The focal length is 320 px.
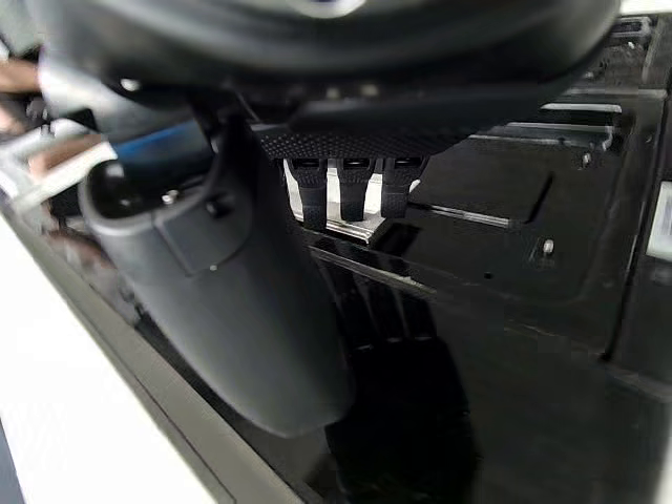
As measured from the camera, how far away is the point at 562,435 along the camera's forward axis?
8.7cm

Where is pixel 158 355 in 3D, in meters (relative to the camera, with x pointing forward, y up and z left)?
(0.129, -0.040, 0.075)

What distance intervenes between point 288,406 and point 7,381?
0.195 m

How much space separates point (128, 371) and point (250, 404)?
0.306 feet

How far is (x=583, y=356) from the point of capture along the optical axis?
9.8 centimetres

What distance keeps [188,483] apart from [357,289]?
0.092 meters

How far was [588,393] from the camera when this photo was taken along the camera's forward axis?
9.1cm

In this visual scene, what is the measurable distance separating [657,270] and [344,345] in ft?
0.385

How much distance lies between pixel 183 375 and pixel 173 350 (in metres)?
0.012

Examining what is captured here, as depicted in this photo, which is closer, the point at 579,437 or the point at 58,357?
the point at 579,437

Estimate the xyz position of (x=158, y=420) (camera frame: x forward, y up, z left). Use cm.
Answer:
(11.8, -6.1, 6.8)

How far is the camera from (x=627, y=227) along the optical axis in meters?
0.126

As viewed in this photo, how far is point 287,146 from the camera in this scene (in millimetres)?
76

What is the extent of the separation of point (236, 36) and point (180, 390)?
118 millimetres

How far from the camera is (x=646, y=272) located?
0.367 ft

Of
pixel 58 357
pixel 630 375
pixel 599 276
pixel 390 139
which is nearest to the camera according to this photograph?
pixel 390 139

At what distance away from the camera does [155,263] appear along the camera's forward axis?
47 mm

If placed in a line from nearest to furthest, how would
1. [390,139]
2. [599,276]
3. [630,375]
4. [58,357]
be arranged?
[390,139] → [630,375] → [599,276] → [58,357]

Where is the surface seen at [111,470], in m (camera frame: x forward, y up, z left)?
(0.097, -0.067, 0.071)

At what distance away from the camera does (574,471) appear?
83mm

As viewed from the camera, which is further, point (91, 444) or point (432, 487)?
point (91, 444)

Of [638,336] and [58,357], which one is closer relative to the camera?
[638,336]

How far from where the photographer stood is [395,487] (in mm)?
87
